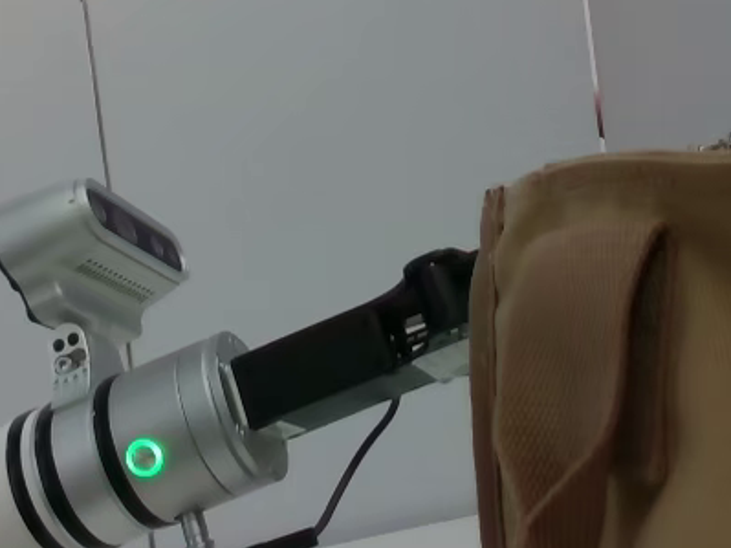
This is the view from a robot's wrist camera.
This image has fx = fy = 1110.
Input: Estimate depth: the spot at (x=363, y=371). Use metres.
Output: 0.405 metres
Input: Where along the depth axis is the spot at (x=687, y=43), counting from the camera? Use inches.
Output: 33.0 inches
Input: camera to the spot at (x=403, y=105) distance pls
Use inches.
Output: 33.8 inches
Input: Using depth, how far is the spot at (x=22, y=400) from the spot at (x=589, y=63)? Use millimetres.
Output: 513 millimetres
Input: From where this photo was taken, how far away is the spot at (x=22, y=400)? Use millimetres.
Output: 770 millimetres
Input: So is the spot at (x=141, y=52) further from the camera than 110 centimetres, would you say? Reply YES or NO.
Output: NO
